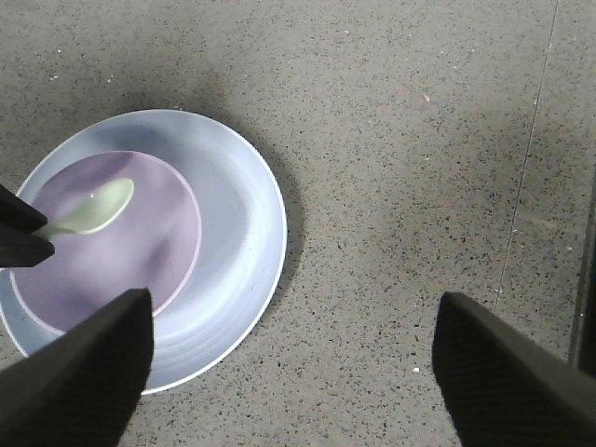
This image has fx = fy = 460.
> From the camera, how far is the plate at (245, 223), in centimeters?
37.4 cm
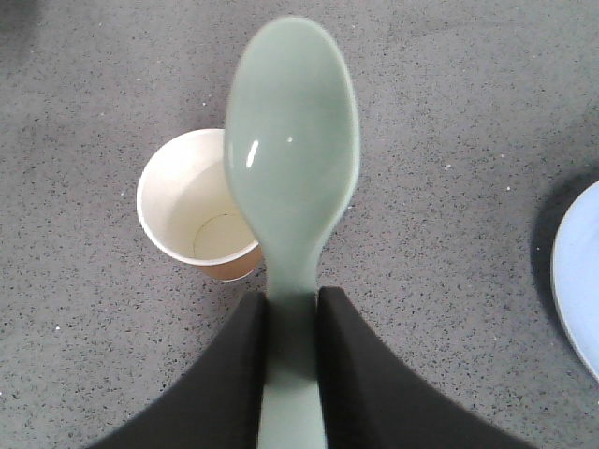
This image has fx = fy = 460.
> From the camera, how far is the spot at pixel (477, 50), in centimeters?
48.6 cm
